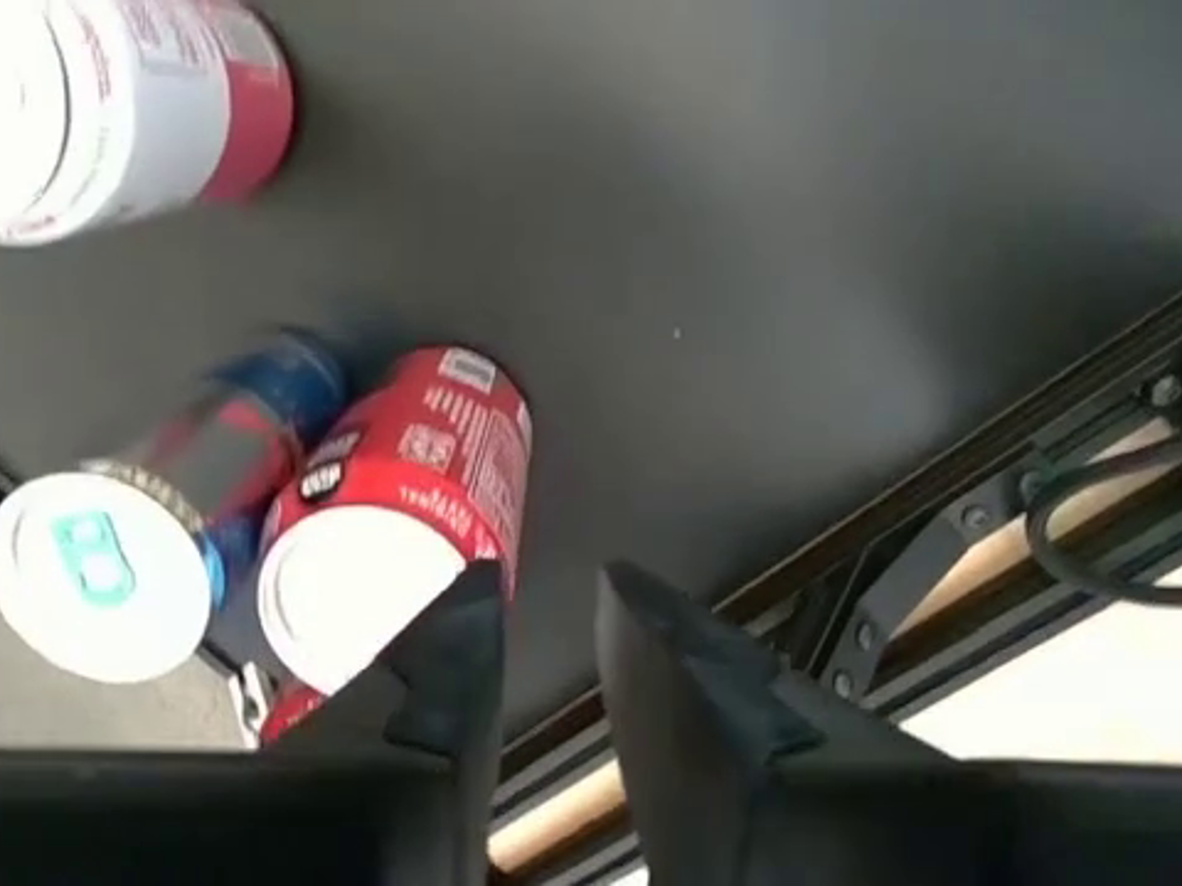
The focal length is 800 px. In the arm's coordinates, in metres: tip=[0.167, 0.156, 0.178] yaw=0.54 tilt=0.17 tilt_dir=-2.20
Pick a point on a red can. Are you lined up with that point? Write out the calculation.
Red can: pixel (402, 505)
Spot straight below the gripper: (591, 286)
Gap right in the image ≈ -0.039 m
Gap up in the image ≈ -0.028 m
Image right, in the arm's axes = (cos(yaw), sin(yaw)) = (cos(0.54), sin(0.54)) = (0.858, 0.514)
Image up, in the arm's axes = (-sin(yaw), cos(yaw)) = (-0.514, 0.858)
Move = gap right × image right + gap up × image up = -0.039 × (0.858, 0.514) + (-0.028) × (-0.514, 0.858) = (-0.019, -0.044) m
New position = tip + move = (0.167, 0.156) + (-0.019, -0.044) = (0.148, 0.112) m
Length of the move = √((-0.019)² + (-0.044)²) = 0.048 m
Lined up (within 0.02 m)? 0.048 ≥ 0.02, so no
